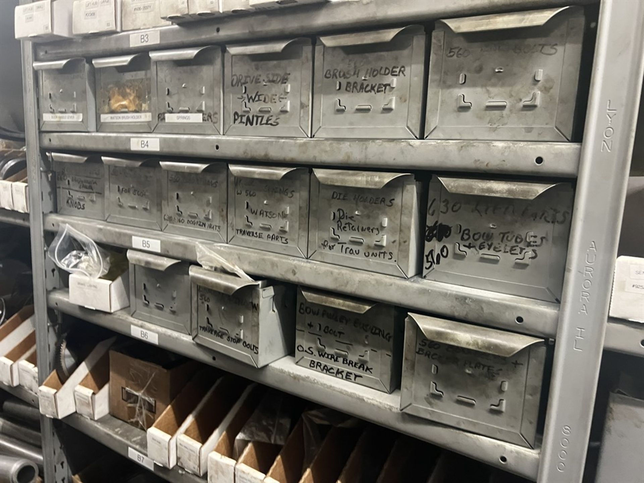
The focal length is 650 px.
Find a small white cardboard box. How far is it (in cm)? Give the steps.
Location: (210, 423)
Endpoints: (183, 467), (238, 378)
Apparent size = √((238 − 183)² + (467 − 378)²) = 105 px
Physical size ≈ 15.1 cm
Distance from the camera = focal length × physical size ÷ apparent size = 650 × 15.1 ÷ 105 = 93.5 cm
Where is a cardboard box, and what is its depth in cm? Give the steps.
Location: (178, 418)
Endpoints: (153, 459), (209, 369)
Apparent size = √((209 − 153)² + (459 − 369)²) = 106 px
Physical size ≈ 15.5 cm
Distance from the camera = focal length × physical size ÷ apparent size = 650 × 15.5 ÷ 106 = 95.0 cm
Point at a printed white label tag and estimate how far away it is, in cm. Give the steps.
Location: (127, 117)
Endpoints: (100, 118), (151, 116)
Apparent size = √((151 − 100)² + (118 − 116)²) = 51 px
Physical size ≈ 7.4 cm
Distance from the camera = focal length × physical size ÷ apparent size = 650 × 7.4 ÷ 51 = 94.3 cm
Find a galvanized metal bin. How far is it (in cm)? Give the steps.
Location: (506, 76)
Endpoints: (427, 101), (581, 51)
Apparent size = √((581 − 427)² + (101 − 51)²) = 162 px
Physical size ≈ 16.6 cm
Distance from the camera = focal length × physical size ÷ apparent size = 650 × 16.6 ÷ 162 = 66.6 cm
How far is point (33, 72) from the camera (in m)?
1.029
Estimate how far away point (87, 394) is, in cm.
103.5
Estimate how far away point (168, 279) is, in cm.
93.7
